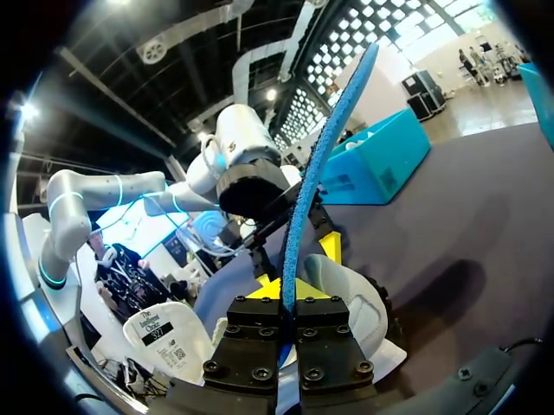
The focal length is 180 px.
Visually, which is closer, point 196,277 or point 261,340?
point 261,340

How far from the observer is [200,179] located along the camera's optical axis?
339 millimetres

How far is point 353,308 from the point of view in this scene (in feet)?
0.326

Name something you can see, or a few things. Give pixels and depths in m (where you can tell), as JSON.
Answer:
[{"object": "insole", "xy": [322, 159], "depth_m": 0.072}, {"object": "shoe", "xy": [350, 302]}]

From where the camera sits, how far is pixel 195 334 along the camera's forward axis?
0.386ft

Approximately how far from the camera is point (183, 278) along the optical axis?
332.6cm

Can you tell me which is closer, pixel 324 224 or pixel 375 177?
pixel 324 224

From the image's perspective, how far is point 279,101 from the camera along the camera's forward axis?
6783 millimetres

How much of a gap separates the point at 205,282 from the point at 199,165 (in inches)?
26.57

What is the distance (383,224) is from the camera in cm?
30.7

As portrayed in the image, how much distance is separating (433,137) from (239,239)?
12.806 feet

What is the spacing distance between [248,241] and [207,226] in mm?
2923

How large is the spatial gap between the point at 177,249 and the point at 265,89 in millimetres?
6322

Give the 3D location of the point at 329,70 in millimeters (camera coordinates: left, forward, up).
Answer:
(-1394, 4802, 4950)

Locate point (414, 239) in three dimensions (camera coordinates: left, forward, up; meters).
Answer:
(-0.182, 0.219, -0.038)

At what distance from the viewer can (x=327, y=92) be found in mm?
5477

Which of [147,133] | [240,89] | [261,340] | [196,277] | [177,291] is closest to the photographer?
[261,340]

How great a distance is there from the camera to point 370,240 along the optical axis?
29.4 centimetres
